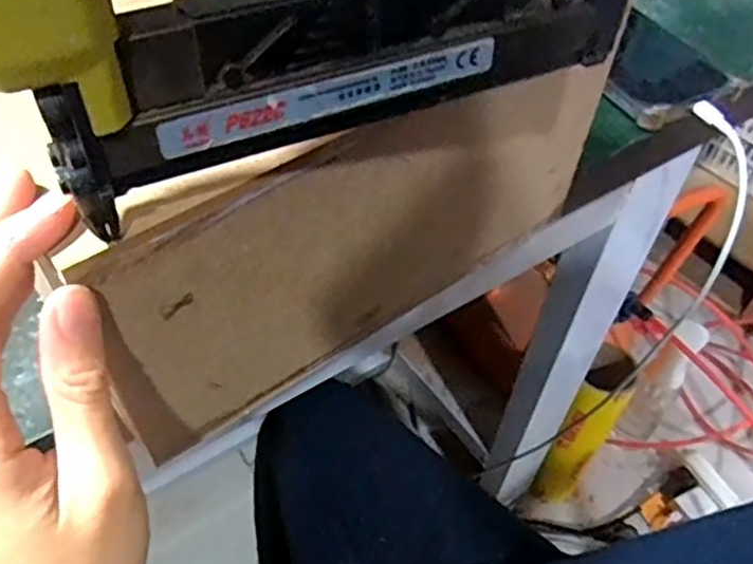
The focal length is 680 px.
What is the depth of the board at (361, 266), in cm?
28.7
